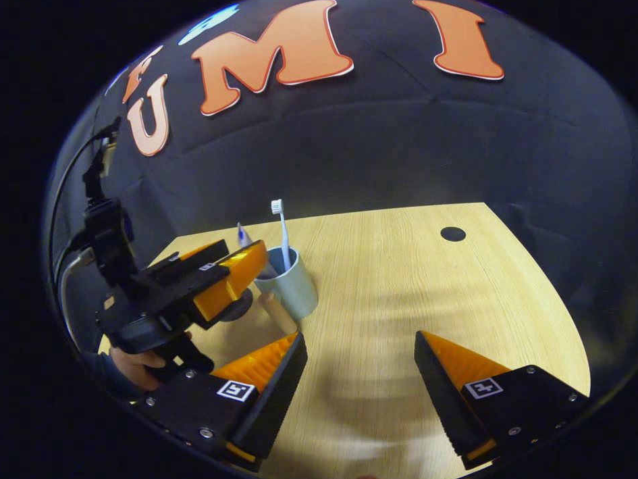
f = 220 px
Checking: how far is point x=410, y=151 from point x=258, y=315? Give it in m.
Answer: Roughly 0.467 meters in a straight line.
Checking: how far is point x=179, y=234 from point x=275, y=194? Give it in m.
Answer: Roughly 0.480 meters in a straight line.
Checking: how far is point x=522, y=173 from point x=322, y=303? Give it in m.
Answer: Roughly 0.564 meters in a straight line.
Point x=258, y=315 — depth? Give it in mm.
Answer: Depth: 334 millimeters.
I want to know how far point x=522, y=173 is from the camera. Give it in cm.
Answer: About 32.4 centimeters from the camera.
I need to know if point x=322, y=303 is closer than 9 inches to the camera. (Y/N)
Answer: N
